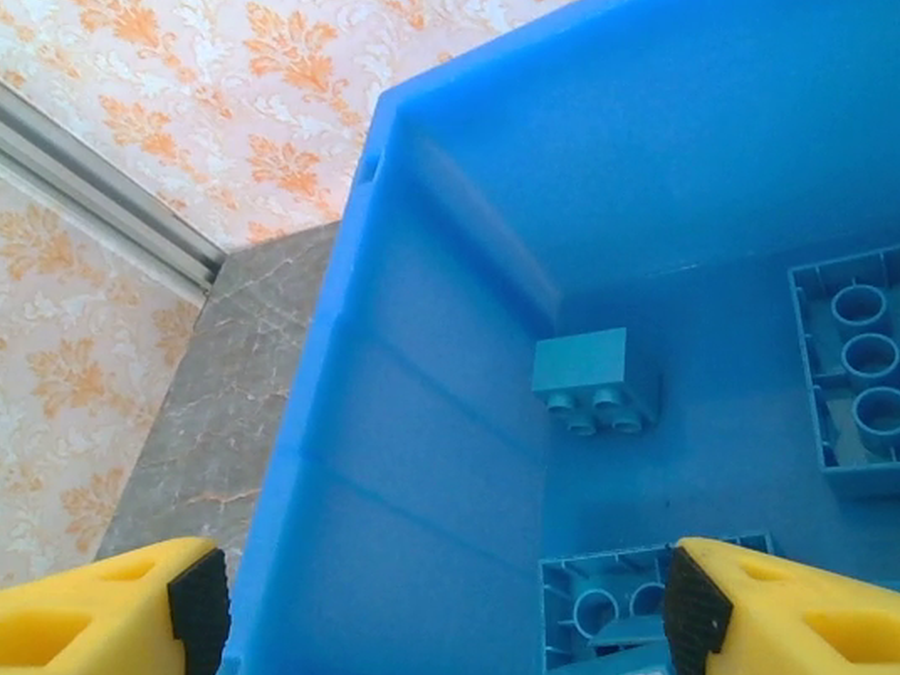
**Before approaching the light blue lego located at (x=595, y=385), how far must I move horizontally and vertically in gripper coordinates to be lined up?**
4.6 centimetres to the right, then 3.4 centimetres down.

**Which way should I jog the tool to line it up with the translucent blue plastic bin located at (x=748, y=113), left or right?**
Right.

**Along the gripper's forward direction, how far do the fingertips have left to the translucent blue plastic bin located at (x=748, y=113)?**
11.5 centimetres.

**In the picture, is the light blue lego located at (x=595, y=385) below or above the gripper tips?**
Above.

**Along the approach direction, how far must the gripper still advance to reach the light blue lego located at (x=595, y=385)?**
10.5 centimetres.

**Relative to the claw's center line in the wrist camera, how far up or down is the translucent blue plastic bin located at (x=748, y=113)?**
4.6 centimetres up.

